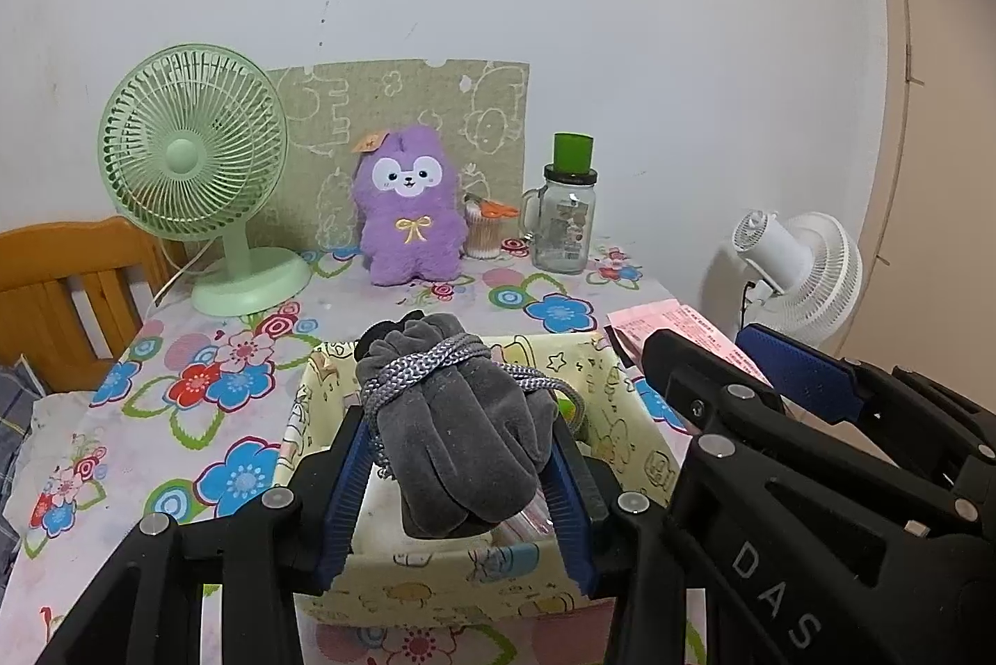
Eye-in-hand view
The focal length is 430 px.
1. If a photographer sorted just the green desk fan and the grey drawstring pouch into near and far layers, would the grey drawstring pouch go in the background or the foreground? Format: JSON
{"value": "the foreground"}
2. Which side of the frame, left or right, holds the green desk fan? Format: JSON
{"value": "left"}
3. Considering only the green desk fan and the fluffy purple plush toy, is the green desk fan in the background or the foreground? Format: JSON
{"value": "the foreground"}
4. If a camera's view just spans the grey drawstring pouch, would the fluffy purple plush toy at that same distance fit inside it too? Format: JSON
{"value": "no"}
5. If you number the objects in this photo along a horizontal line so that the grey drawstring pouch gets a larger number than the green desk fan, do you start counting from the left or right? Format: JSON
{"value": "left"}
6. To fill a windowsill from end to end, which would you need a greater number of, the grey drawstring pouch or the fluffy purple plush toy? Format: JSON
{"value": "the grey drawstring pouch"}
